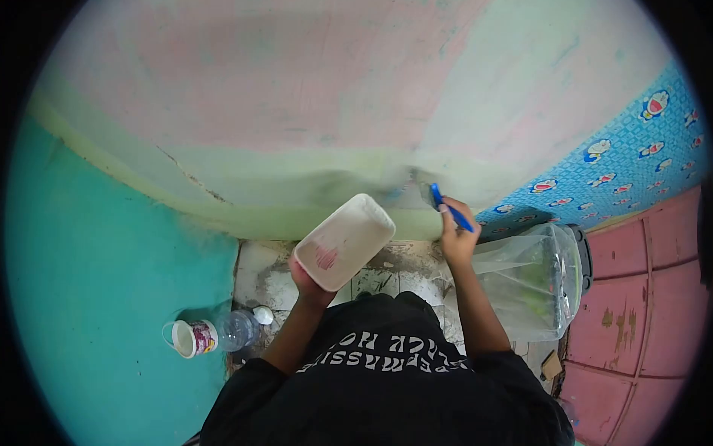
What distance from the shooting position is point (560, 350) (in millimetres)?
1246

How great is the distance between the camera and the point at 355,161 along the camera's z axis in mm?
544

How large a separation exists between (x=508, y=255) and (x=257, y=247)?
1.523m

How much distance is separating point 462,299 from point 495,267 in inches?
20.49

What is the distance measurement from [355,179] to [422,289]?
1.063 metres

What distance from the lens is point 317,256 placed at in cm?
46.7

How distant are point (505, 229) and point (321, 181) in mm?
1074

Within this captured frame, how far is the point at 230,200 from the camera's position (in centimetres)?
75.8

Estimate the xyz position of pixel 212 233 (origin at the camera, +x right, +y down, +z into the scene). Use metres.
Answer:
(-0.743, 0.046, 1.030)

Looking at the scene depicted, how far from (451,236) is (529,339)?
0.665 m

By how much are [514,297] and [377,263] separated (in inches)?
35.03

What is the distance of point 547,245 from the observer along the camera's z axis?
0.563m

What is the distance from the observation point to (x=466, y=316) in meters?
0.391

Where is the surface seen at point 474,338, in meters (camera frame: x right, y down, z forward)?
(0.219, 0.213, 0.351)

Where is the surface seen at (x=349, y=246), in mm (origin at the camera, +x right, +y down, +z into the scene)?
(-14, 49, 485)

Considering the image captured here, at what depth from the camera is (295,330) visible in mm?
423

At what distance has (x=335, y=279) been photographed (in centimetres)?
45.8

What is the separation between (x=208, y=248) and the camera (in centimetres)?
103.0
